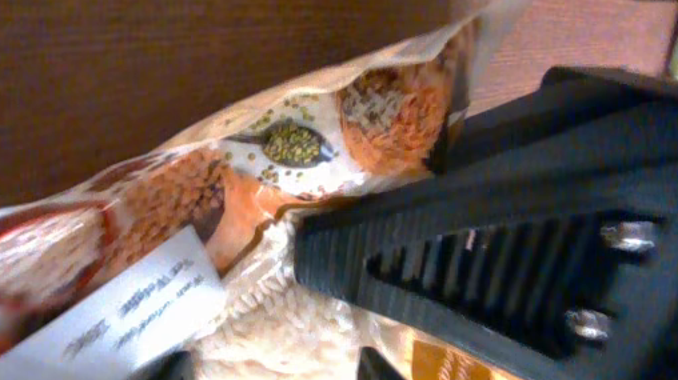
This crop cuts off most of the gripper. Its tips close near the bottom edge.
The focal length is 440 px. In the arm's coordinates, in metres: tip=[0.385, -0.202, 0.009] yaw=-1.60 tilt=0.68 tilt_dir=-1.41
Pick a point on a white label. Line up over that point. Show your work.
White label: pixel (72, 372)
Going straight down, the gripper lands at: (256, 358)
Offset right in the image ~ -0.037 m
Offset up in the image ~ 0.013 m (measured parallel to the ground, though from here the point appears below the landing spot)
Image right, in the arm's axes = (cos(yaw), sin(yaw)) = (cos(-1.60), sin(-1.60)) = (-0.029, -1.000)
Image up, in the arm's axes = (-sin(yaw), cos(yaw)) = (1.000, -0.029)
Move = offset right * image right + offset up * image up = -0.037 * (-0.029, -1.000) + 0.013 * (1.000, -0.029) = (0.014, 0.037) m
Target = tip + move = (0.385, -0.202) + (0.014, 0.037) = (0.399, -0.165) m
Length of the move = sqrt(0.014**2 + 0.037**2) = 0.040 m
Lined up before the move (within 0.02 m)? 0.040 >= 0.02, so no
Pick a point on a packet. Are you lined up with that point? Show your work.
Packet: pixel (334, 138)
Going straight down, the gripper lands at: (256, 358)
Offset right in the image ~ 0.016 m
Offset up in the image ~ 0.049 m
Image right, in the arm's axes = (cos(yaw), sin(yaw)) = (cos(-1.60), sin(-1.60)) = (-0.029, -1.000)
Image up, in the arm's axes = (-sin(yaw), cos(yaw)) = (1.000, -0.029)
Move = offset right * image right + offset up * image up = 0.016 * (-0.029, -1.000) + 0.049 * (1.000, -0.029) = (0.049, -0.017) m
Target = tip + move = (0.385, -0.202) + (0.049, -0.017) = (0.434, -0.219) m
Length of the move = sqrt(0.049**2 + (-0.017)**2) = 0.052 m
Lined up (within 0.02 m)? 0.052 >= 0.02, so no
